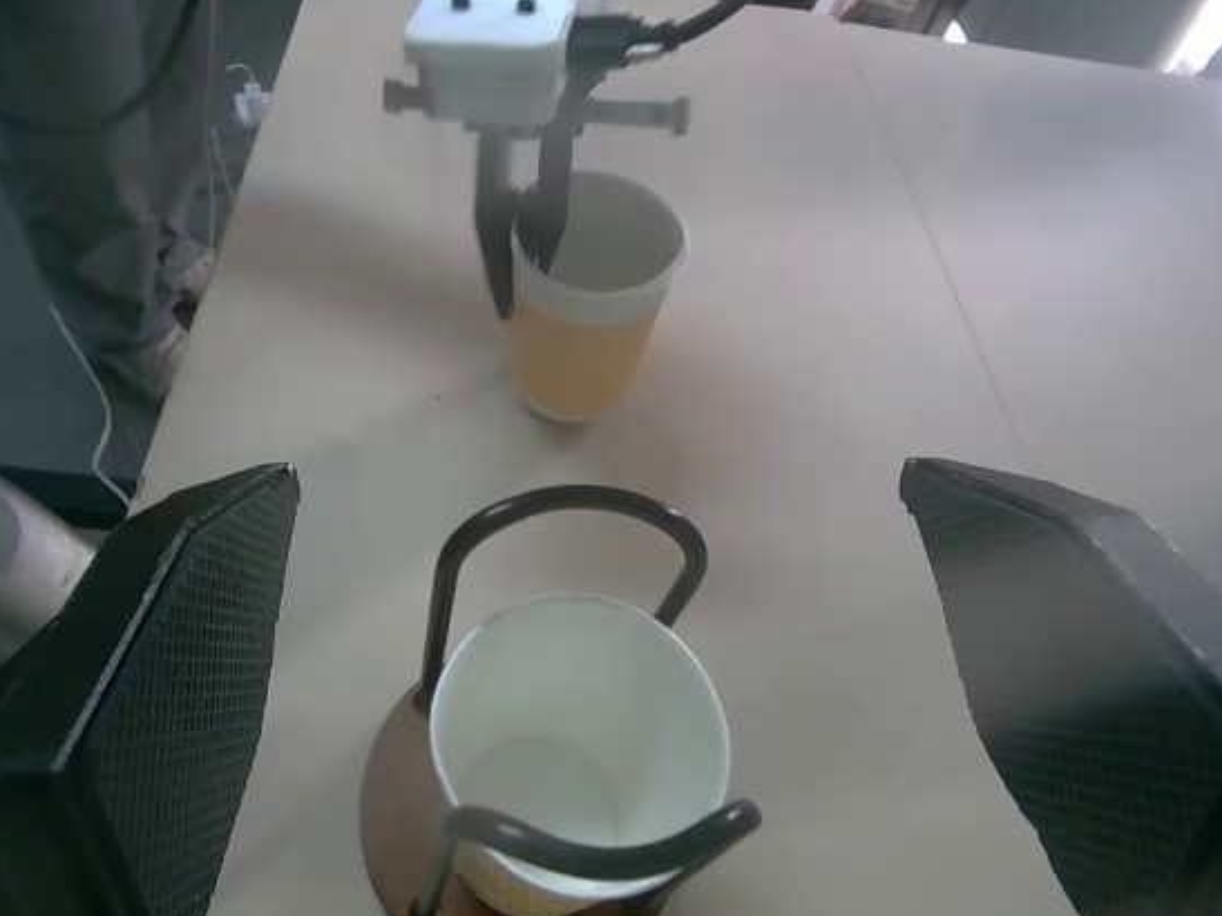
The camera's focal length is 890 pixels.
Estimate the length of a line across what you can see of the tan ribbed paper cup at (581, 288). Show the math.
Actual size: about 10.6 cm
Edges: (532, 408), (627, 181)
Size in pixels = sqrt((627 - 532)^2 + (408 - 181)^2) = 246 px
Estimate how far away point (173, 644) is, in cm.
6.9
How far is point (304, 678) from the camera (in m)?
0.304
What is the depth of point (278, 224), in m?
0.444
